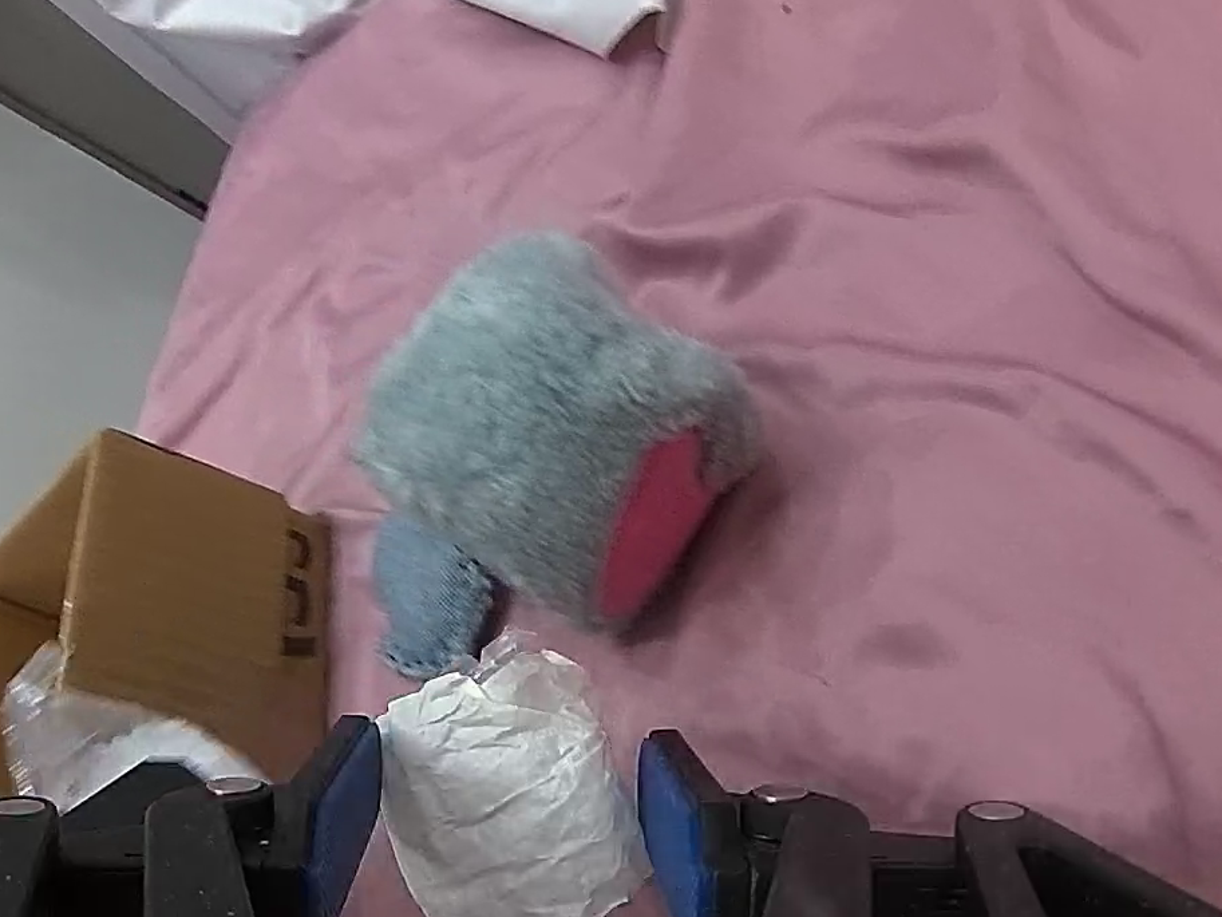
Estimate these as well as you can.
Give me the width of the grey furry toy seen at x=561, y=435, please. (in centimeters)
7.2 centimeters
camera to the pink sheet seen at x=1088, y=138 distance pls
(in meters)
0.181 meters
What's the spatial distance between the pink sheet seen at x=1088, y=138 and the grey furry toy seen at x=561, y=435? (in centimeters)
13.5 centimeters
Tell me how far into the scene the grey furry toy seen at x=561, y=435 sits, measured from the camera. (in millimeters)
181 millimeters
